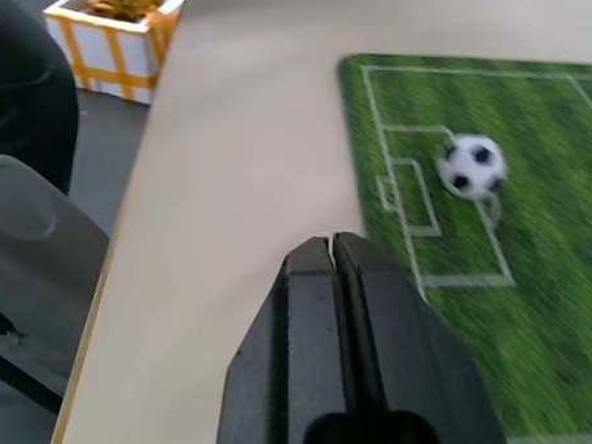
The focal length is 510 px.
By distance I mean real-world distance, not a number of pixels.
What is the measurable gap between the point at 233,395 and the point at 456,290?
0.114 m

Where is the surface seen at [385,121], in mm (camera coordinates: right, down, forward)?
(39, -44, 222)

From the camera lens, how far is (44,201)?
1.268 ft

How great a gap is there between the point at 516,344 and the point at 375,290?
0.095 metres

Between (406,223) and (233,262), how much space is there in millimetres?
61

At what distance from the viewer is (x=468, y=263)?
0.549 feet

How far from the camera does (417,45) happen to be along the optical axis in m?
0.269

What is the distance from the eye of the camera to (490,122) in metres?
0.223

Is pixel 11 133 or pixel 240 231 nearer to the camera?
pixel 240 231

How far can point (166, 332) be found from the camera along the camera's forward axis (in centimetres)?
15.4

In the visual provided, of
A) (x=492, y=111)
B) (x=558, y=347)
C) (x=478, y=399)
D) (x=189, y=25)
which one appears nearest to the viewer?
(x=478, y=399)

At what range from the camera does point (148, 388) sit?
141 millimetres

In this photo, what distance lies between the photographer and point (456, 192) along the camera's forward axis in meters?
0.187

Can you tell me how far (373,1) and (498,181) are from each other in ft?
0.551

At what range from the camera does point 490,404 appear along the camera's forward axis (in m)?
0.061

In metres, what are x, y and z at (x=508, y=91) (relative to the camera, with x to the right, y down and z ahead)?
(0.102, -0.063, 0.239)

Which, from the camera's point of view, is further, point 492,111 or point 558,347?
point 492,111

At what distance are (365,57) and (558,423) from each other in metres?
0.186

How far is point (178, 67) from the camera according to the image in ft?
0.825

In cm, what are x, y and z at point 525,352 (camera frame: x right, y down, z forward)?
(6.6, 3.8, 14.5)

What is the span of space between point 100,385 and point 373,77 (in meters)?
0.179

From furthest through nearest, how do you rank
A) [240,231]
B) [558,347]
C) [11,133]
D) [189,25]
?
[11,133]
[189,25]
[240,231]
[558,347]

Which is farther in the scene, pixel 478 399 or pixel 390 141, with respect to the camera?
pixel 390 141
